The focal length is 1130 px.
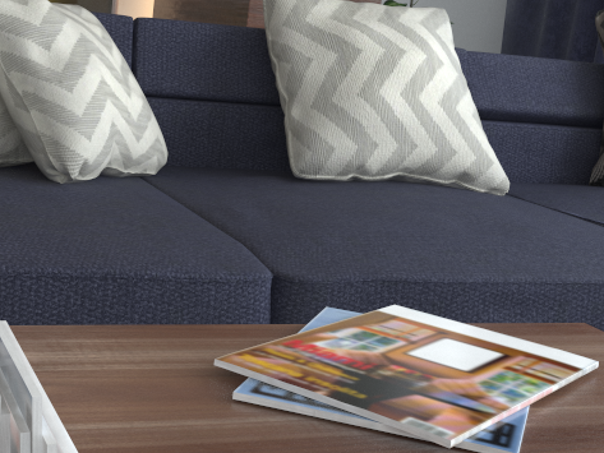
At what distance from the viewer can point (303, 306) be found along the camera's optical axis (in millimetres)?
1582

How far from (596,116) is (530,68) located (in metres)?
0.20

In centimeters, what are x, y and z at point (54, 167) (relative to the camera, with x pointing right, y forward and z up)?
(-42, 189, 10)

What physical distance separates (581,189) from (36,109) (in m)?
1.31

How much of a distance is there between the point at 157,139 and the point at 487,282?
78cm

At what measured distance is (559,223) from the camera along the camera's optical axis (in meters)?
2.11

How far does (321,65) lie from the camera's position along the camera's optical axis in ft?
7.54

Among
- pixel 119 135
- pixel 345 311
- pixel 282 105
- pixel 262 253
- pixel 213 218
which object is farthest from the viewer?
pixel 282 105

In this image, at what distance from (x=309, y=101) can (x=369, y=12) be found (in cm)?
30

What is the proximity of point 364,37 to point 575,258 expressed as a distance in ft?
2.37

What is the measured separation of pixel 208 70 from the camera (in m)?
2.40

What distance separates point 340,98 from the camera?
2263 mm

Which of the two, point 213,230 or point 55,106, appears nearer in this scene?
point 213,230

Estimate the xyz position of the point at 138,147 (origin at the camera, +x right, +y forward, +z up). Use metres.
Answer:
(-0.31, 2.09, 0.15)

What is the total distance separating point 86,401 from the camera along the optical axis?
859 millimetres

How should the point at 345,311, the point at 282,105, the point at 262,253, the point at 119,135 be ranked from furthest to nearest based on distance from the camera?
the point at 282,105 → the point at 119,135 → the point at 262,253 → the point at 345,311

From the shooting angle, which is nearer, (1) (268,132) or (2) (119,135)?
(2) (119,135)

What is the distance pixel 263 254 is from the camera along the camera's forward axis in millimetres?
1664

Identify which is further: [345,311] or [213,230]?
[213,230]

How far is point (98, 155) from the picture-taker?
1946mm

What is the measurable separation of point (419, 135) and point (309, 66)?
26 cm

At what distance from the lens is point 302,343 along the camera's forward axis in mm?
1025

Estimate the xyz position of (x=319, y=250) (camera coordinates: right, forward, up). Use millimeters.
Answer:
(26, 1696, -35)
